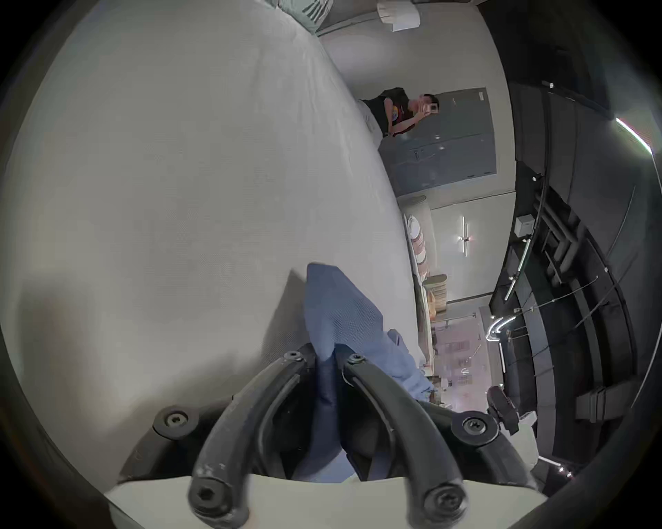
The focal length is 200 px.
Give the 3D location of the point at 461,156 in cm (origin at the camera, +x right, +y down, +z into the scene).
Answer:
(199.5, -166.3, 229.3)

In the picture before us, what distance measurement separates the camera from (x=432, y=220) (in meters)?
3.31

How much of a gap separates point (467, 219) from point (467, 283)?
7.351ft

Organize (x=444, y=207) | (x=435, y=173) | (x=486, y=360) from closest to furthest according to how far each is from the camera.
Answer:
1. (x=435, y=173)
2. (x=444, y=207)
3. (x=486, y=360)

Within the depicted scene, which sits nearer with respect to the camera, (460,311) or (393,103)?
(393,103)

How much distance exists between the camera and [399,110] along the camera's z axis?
1.31m

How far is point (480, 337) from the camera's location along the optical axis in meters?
4.95

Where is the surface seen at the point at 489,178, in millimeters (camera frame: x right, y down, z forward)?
(2665, -1453, 2386)

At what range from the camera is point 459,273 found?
4.23 m

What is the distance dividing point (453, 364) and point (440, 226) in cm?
507.1

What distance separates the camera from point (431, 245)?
352.1cm

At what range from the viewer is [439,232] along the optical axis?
348.7 cm

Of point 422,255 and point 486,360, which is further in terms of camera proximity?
point 486,360

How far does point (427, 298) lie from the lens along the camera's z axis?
4673 millimetres

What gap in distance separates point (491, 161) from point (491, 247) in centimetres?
208.8

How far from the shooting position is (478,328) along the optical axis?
5151 mm

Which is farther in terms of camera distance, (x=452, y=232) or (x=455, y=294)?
(x=455, y=294)

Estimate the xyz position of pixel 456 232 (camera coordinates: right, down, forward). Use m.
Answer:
(2.487, -0.640, 3.377)

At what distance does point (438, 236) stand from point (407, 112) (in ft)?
9.21

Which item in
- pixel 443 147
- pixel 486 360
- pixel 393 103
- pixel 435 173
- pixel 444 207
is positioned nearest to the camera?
pixel 393 103

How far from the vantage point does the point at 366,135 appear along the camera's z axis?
2.975ft

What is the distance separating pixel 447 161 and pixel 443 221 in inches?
47.46

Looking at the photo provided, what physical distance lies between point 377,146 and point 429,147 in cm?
167.8
